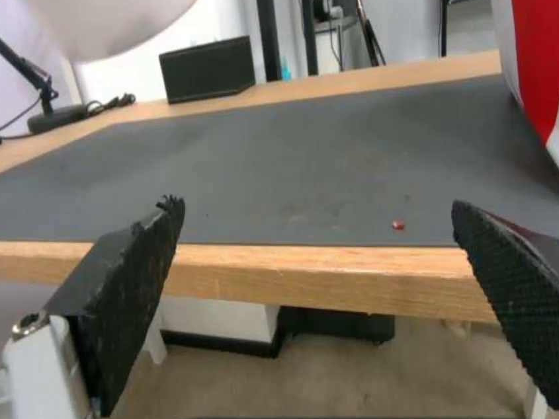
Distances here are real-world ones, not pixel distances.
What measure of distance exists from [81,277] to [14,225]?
0.395m

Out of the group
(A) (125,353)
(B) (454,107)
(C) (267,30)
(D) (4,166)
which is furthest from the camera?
(C) (267,30)

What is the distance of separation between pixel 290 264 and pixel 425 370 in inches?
39.49

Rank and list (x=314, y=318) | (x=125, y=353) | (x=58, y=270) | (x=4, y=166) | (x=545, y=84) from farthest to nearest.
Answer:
(x=314, y=318)
(x=4, y=166)
(x=58, y=270)
(x=545, y=84)
(x=125, y=353)

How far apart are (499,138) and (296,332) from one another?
1.063 meters

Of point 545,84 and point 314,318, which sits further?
point 314,318

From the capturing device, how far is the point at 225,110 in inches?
26.20

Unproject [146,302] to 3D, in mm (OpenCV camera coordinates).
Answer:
(-40, 21, 99)

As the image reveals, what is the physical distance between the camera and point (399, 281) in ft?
0.722

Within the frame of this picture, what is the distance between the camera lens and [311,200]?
0.974 ft

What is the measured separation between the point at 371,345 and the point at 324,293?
3.355 feet

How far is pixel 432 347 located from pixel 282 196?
3.363 ft

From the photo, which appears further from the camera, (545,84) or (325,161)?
(325,161)

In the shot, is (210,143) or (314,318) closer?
(210,143)

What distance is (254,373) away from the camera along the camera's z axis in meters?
1.184

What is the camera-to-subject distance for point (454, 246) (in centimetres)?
22.1

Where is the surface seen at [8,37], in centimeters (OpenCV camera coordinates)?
(-86.2, -41.2, 106.4)

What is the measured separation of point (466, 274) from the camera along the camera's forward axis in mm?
204

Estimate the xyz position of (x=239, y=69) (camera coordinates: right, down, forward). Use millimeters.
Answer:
(-100, -264, 814)

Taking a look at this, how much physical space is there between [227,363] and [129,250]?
1243mm

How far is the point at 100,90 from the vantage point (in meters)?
1.094

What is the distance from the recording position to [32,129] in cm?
89.2

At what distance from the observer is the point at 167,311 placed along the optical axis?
53.78 inches
